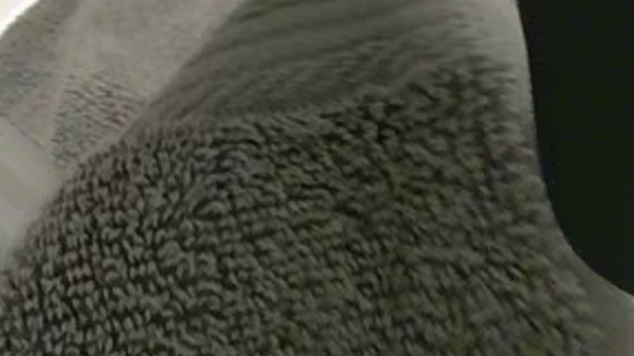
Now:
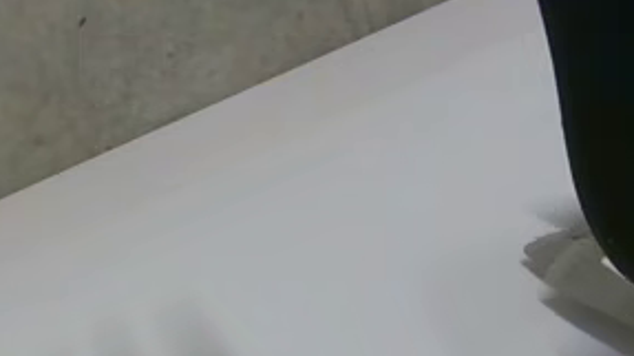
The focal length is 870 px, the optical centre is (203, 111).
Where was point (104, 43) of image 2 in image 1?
out of view
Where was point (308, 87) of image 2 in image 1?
out of view
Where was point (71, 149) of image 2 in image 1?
out of view
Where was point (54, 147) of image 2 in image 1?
out of view
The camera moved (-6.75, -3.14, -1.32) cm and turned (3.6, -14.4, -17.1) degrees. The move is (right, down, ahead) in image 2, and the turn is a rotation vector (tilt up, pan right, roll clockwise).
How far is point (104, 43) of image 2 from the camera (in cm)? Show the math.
Match in image 1: out of view, so can't triangulate
Depth by eye ≈ 66.4 cm
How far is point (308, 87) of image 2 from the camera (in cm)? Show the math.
Match in image 1: out of view, so can't triangulate
Depth by eye ≈ 63.5 cm
